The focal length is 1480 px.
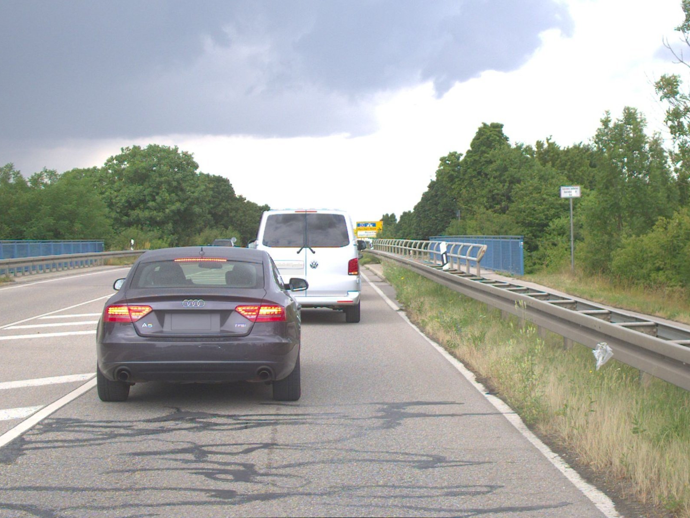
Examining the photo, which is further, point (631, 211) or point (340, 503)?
point (631, 211)

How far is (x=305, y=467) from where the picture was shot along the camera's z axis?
9.70 metres

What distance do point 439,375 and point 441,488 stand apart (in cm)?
677

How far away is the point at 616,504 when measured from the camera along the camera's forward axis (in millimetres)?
8428

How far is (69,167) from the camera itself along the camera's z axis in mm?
77009

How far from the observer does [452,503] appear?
8572 millimetres

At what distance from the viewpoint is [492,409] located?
42.6 ft

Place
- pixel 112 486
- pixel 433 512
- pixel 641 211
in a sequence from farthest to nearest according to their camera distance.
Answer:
pixel 641 211
pixel 112 486
pixel 433 512

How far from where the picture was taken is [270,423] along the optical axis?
1198 centimetres

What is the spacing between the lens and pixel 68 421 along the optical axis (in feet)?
39.8

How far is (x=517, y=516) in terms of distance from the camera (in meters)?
8.10

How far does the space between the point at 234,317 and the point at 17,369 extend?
5.10 metres

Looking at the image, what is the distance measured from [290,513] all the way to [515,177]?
7177 centimetres

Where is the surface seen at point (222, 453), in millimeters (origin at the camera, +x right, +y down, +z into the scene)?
(-862, 1359, 10408)

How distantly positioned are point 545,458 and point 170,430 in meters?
3.20

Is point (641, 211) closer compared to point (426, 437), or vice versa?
point (426, 437)

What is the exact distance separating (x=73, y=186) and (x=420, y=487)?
65673 millimetres

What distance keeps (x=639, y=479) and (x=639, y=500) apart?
1.29 ft

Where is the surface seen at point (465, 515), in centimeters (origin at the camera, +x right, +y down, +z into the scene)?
(66, 140, 813)

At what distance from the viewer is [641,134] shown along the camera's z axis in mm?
39935

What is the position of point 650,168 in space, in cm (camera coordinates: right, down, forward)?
(813, -239, 3927)

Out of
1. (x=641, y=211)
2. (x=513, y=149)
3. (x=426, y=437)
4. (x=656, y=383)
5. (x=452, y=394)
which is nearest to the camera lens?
(x=426, y=437)

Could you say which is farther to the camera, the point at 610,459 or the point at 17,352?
the point at 17,352
